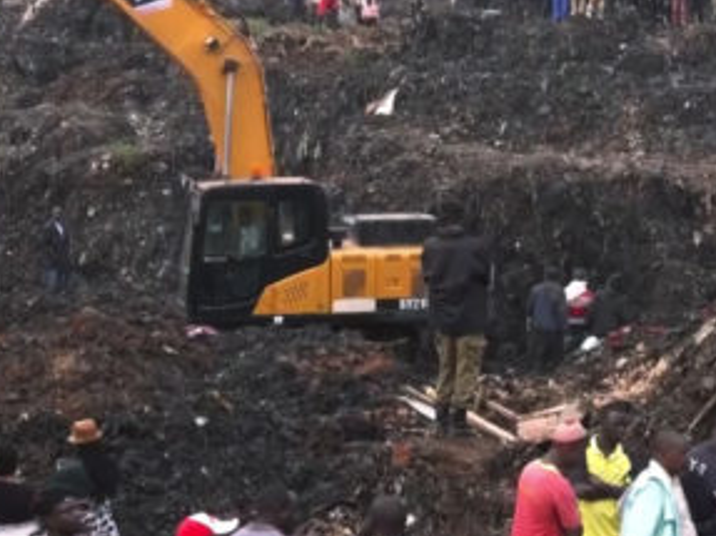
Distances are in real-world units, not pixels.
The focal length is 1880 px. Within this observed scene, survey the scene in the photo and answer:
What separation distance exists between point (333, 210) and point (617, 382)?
8002 millimetres

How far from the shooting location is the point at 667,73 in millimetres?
30314

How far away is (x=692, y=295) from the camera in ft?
75.1

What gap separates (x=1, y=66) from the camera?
34086mm

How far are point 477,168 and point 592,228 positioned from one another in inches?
83.3

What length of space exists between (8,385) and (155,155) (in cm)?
1225

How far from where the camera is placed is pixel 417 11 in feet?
110

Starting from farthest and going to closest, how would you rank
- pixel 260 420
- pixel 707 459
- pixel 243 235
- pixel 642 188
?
pixel 642 188
pixel 243 235
pixel 260 420
pixel 707 459

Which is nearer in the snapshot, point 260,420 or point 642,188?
point 260,420

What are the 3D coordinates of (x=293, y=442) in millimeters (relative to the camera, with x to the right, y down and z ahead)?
(-523, 1415, 15296)

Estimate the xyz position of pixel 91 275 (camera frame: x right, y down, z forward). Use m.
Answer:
(-3.85, 0.11, 27.49)

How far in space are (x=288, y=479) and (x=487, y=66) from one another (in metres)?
17.8

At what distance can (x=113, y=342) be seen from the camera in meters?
17.4

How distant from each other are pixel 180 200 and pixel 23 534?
19399 mm

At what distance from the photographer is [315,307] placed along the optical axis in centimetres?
1995

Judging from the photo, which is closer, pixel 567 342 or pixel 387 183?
pixel 567 342

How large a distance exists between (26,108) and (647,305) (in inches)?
507

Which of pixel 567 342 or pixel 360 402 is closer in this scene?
pixel 360 402

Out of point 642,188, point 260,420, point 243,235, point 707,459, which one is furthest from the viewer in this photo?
point 642,188

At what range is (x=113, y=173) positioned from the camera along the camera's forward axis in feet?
93.1

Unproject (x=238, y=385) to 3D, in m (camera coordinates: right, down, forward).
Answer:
(-1.07, 1.05, 16.92)

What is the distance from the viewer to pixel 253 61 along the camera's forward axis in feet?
67.7

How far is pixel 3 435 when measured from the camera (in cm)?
1541
